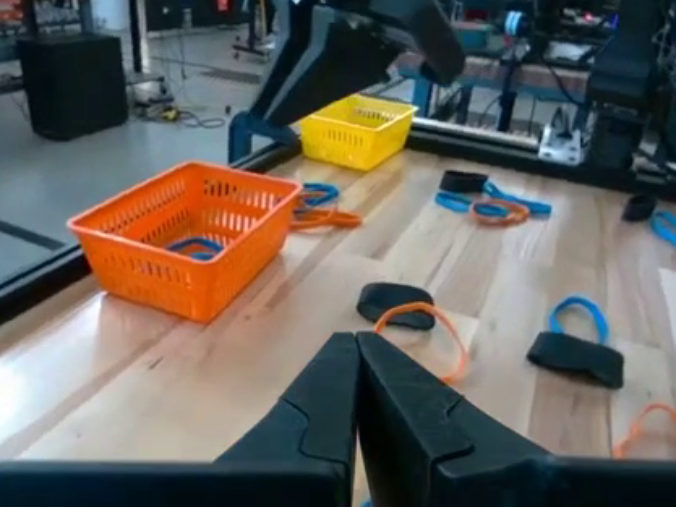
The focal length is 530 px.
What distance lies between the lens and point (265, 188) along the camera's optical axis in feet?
1.438

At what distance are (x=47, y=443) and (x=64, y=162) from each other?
3090 millimetres

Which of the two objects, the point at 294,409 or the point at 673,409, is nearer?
the point at 294,409

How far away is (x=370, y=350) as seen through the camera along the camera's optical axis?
95 mm

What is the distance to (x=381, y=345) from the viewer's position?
0.098 metres

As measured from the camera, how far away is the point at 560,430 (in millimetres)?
296

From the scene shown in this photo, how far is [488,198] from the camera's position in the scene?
1.952 ft

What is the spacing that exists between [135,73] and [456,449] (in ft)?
15.954

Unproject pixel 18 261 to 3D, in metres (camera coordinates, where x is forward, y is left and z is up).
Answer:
(1.964, 1.239, -0.031)

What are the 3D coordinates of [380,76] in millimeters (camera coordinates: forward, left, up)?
(327, -25, 108)

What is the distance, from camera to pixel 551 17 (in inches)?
64.70

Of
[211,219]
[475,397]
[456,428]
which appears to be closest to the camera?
[456,428]

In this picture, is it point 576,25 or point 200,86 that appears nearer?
point 576,25

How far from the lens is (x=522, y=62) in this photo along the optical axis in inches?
65.66

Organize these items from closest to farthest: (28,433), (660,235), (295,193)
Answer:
(28,433), (295,193), (660,235)

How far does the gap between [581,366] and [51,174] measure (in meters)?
3.012

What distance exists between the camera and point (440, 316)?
1.204 feet

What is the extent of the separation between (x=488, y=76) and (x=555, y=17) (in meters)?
0.253

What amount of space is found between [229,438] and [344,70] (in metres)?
0.222

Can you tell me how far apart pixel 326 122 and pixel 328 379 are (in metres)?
0.578

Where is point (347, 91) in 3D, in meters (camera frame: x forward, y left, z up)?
(0.330, -0.006, 0.101)

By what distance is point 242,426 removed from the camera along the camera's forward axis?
0.273m

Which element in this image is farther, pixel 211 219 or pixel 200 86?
pixel 200 86
